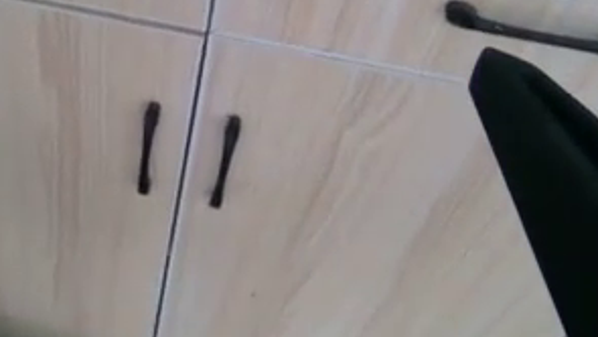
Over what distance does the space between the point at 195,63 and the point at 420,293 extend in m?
0.410

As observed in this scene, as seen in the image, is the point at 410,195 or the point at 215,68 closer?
the point at 215,68

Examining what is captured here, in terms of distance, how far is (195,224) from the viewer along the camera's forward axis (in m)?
0.728

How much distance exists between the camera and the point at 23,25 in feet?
1.692

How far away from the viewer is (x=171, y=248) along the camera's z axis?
2.542 feet

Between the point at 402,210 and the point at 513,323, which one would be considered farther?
the point at 513,323

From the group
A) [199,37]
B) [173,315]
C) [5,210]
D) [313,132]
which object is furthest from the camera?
[173,315]

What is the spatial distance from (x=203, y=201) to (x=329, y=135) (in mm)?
168

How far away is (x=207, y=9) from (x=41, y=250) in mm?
450

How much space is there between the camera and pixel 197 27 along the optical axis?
51.2 cm

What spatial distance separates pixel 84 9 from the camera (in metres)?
0.503

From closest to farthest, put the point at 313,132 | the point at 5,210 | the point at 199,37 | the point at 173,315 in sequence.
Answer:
the point at 199,37 < the point at 313,132 < the point at 5,210 < the point at 173,315

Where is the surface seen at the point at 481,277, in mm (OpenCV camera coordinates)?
(188, 113, 773)

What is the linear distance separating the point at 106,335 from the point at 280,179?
478mm

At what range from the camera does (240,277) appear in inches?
31.90

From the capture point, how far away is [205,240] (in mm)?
751

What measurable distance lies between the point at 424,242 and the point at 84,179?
0.358m

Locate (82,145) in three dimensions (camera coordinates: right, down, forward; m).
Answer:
(-0.215, -0.022, 0.635)

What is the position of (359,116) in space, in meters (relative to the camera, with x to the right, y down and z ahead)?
(0.049, -0.045, 0.585)

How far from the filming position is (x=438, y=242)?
72.7 cm

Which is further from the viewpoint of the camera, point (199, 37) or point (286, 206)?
point (286, 206)

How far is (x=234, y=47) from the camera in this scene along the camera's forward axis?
1.730ft

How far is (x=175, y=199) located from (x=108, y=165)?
0.268 ft
